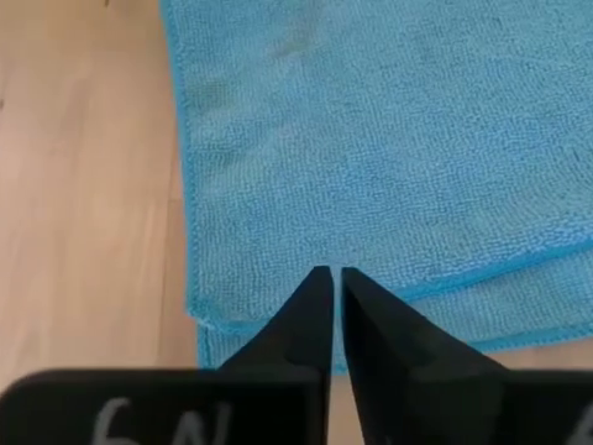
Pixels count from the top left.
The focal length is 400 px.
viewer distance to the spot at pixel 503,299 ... 5.7 in
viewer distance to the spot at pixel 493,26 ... 6.9 in
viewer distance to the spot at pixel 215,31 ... 7.7 in
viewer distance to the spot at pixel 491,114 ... 6.5 in
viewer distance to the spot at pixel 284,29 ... 7.6 in
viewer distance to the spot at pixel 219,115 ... 7.2 in
